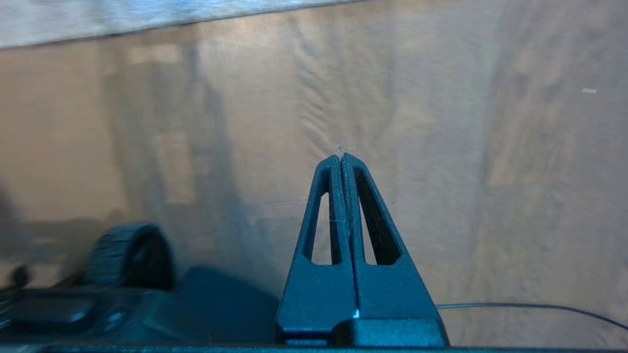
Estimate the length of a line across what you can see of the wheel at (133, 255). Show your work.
Actual size ~ 12.8 cm
Edge pixels: (91, 253), (170, 257)
Size in the image = sqrt((170 - 91)**2 + (257 - 253)**2) = 79 px
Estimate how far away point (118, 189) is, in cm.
51.5
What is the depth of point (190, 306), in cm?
46.6
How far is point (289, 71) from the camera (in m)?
0.414
